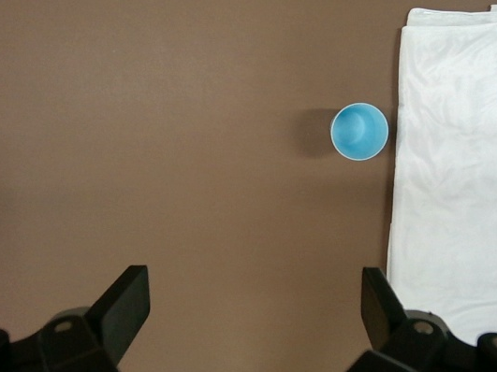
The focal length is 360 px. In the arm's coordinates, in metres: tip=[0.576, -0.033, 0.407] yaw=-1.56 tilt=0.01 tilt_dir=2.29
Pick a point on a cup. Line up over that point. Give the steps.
Cup: pixel (358, 131)
Where the gripper would land: (273, 168)
Gap right in the image ≈ 0.133 m
Gap up in the image ≈ 0.057 m
Image right, in the arm's axes = (cos(yaw), sin(yaw)) = (cos(-1.56), sin(-1.56)) = (0.011, -1.000)
Image up, in the arm's axes = (-sin(yaw), cos(yaw)) = (1.000, 0.011)
Move = gap right × image right + gap up × image up = 0.133 × (0.011, -1.000) + 0.057 × (1.000, 0.011) = (0.058, -0.132) m
New position = tip + move = (0.576, -0.033) + (0.058, -0.132) = (0.634, -0.165) m
Distance to move = √(0.058² + (-0.132)²) = 0.144 m
Already lined up (within 0.02 m)? 0.144 ≥ 0.02, so no
